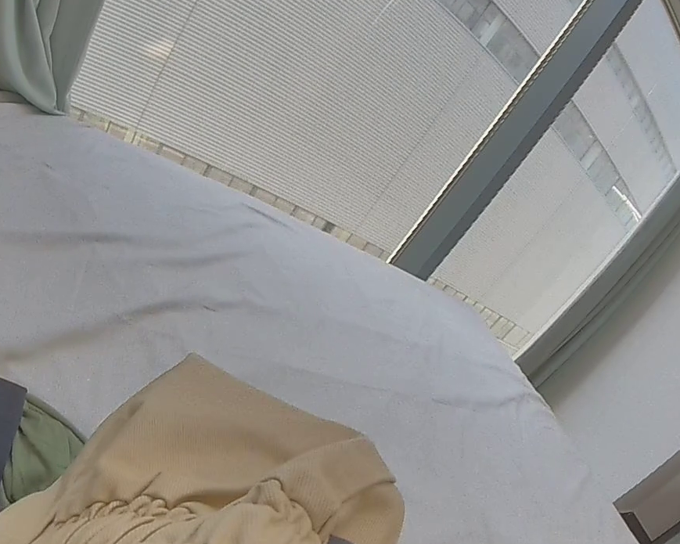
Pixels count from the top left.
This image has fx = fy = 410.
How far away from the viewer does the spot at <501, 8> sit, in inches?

48.1 inches

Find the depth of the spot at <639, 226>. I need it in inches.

69.9 inches

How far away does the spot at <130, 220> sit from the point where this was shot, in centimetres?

63.8 centimetres

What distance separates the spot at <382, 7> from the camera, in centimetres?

111.6 centimetres

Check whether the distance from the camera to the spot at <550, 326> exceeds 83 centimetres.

yes

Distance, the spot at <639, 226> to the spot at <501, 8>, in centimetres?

125.3 centimetres

